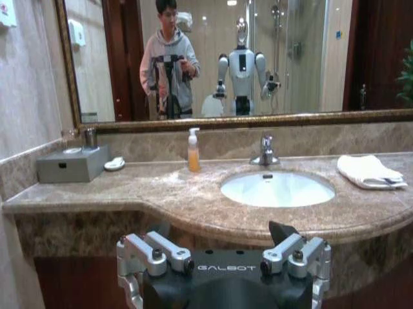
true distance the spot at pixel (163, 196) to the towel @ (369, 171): 624 mm
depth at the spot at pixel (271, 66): 2398 mm
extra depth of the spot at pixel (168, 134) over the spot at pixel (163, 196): 232 mm
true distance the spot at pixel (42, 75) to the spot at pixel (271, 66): 2174 mm
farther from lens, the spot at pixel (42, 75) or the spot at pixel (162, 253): The spot at pixel (42, 75)
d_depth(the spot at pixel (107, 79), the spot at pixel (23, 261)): 525 mm
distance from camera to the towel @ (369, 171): 626 mm
